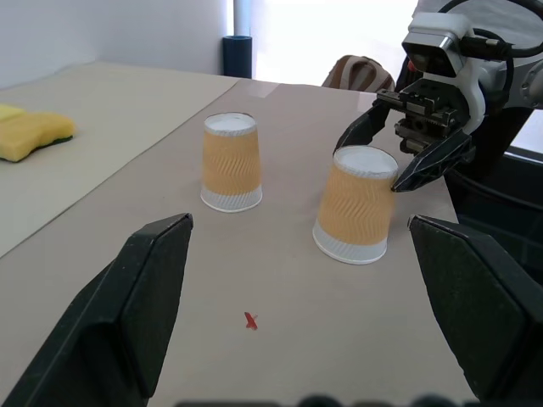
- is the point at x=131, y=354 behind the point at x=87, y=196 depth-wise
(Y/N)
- N
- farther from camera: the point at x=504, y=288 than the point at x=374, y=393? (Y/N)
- N
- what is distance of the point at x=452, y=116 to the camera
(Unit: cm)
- Close to 28.0 centimetres.
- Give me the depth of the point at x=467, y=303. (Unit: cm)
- 7.4 centimetres or so.
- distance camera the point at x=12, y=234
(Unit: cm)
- Looks like 31.0 centimetres.
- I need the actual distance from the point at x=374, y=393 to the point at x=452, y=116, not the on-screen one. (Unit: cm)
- approx 22.4 centimetres
